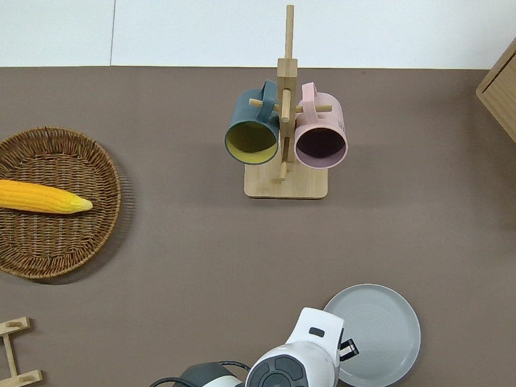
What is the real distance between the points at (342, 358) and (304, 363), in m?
0.230
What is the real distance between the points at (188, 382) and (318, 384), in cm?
16.2
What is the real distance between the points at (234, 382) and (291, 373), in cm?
11.2
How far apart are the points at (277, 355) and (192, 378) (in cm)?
12.3
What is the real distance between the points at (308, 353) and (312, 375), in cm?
4.1
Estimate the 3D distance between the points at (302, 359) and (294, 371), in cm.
2.1
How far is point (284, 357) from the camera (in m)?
0.524
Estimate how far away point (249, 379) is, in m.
0.518
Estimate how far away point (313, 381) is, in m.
0.524
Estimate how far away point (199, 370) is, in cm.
58.3
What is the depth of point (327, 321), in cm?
66.0
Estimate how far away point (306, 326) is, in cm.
66.2
